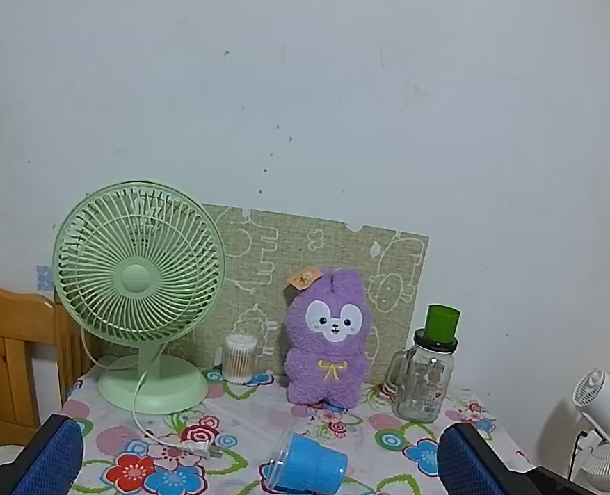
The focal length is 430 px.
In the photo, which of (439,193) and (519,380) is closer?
(439,193)

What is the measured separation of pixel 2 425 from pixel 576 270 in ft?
4.126

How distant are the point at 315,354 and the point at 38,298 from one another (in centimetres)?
48.0

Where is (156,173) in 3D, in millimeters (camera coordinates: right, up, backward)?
(-237, 124, -660)

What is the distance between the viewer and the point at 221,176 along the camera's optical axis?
26.70 inches

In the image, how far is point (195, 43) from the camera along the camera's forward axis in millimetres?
631

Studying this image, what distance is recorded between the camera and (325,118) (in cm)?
68.4

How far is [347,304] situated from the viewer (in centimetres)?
68.2

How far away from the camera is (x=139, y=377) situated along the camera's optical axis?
0.592 metres

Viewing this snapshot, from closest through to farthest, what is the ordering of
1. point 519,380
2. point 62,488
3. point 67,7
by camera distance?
point 62,488 < point 67,7 < point 519,380

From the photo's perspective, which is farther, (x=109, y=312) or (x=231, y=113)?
(x=231, y=113)

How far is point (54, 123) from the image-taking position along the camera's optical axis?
0.615m

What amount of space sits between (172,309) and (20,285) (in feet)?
1.254

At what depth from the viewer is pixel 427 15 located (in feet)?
2.210

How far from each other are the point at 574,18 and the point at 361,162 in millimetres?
633

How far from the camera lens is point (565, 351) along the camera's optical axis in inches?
32.65

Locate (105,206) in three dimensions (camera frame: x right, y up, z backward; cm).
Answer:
(-22.9, 5.2, -45.8)
